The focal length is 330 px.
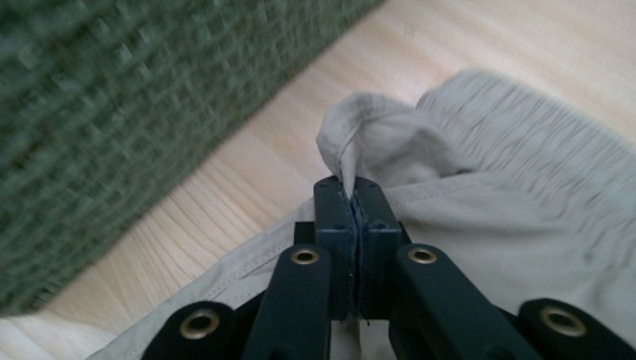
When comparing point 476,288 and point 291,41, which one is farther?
point 291,41

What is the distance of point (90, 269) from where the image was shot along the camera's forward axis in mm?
149

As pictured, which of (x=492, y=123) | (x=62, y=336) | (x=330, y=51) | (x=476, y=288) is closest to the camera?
(x=476, y=288)

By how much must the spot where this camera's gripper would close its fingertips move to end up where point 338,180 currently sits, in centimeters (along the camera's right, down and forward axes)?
(-0.1, -0.6, 0.6)

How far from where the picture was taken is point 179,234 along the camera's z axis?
0.153m

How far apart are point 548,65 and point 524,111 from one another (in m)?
0.040

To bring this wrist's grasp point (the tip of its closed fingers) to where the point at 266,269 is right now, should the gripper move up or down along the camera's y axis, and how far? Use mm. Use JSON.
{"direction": "down", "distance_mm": 29}

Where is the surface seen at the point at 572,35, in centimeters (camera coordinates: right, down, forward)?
(14.7, -8.4, 18.7)

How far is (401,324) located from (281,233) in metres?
0.074

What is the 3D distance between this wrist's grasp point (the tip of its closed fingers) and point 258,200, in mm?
59

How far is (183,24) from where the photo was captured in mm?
107

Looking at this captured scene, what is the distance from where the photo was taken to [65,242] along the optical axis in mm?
129

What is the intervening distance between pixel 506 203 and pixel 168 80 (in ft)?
0.486

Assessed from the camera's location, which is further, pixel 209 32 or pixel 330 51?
pixel 330 51

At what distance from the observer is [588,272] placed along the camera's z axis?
12.6cm

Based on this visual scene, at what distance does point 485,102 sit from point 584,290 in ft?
0.313

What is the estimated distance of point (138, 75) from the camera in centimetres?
10.7

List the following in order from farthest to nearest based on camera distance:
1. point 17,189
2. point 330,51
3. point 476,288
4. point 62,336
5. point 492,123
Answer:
1. point 330,51
2. point 492,123
3. point 62,336
4. point 17,189
5. point 476,288

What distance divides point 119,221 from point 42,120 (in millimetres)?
62

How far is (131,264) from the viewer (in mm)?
149

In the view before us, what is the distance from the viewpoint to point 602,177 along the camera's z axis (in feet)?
0.467

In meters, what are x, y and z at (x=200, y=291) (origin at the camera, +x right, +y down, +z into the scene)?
(-0.045, 0.043, 0.126)

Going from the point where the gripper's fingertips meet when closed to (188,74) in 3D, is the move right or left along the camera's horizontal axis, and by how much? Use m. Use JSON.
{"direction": "left", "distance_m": 0.057}

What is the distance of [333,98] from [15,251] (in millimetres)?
149

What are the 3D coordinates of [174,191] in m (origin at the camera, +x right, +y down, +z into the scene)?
(-0.071, 0.006, 0.161)

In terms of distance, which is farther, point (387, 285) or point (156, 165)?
point (156, 165)

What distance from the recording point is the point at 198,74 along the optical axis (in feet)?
0.412
